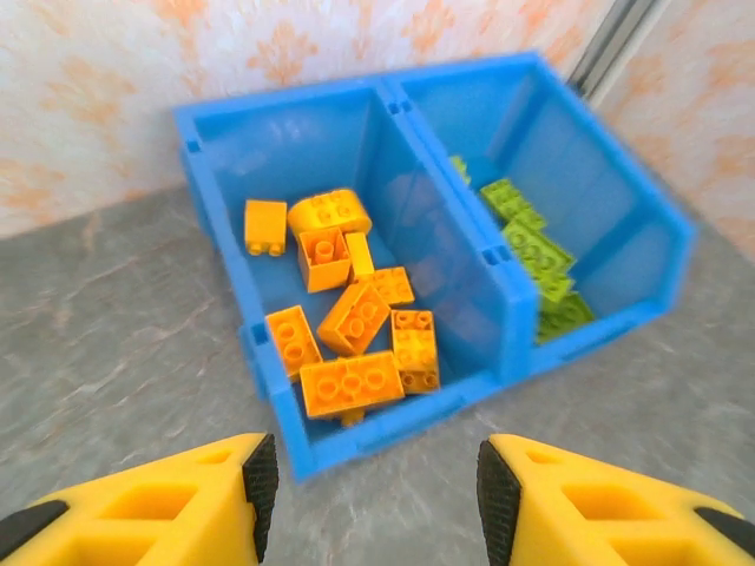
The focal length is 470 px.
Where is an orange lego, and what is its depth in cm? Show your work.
Position in the image: (358, 315)
Endpoints: (334, 349), (376, 291)
Size in the image = sqrt((376 - 334)**2 + (349 - 291)**2) = 72 px
True size ~ 5.3 cm
Distance = focal length * true size / size in the image = 470 * 5.3 / 72 = 34.6 cm
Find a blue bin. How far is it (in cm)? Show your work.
Position in the image: (379, 136)
Endpoints: (386, 76), (503, 388)
Size in the image = sqrt((503 - 386)**2 + (388 - 76)**2) = 333 px
True size ~ 24.2 cm
Distance = focal length * true size / size in the image = 470 * 24.2 / 333 = 34.2 cm
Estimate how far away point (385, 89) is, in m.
0.342
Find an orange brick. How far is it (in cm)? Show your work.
Position in the image: (323, 254)
Endpoints: (318, 230), (330, 288)
Size in the image = sqrt((330 - 318)**2 + (288 - 230)**2) = 59 px
True size ~ 4.5 cm
Distance = focal length * true size / size in the image = 470 * 4.5 / 59 = 35.8 cm
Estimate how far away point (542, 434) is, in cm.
34.8
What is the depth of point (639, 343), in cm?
40.2
